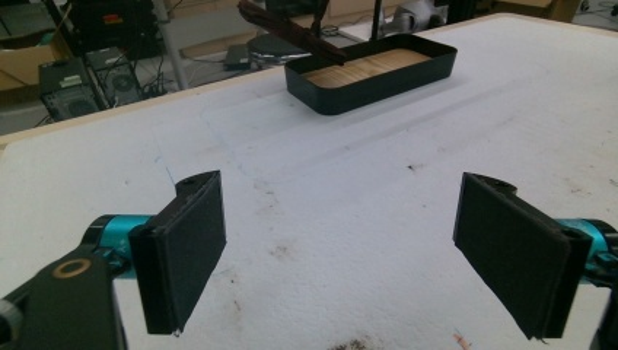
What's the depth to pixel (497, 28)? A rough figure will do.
54 centimetres.
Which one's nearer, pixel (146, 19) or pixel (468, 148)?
Pixel (468, 148).
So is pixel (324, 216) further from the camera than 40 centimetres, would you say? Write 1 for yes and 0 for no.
0
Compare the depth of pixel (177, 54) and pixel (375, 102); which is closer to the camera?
Pixel (375, 102).
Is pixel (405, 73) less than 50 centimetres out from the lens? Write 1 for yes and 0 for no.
1
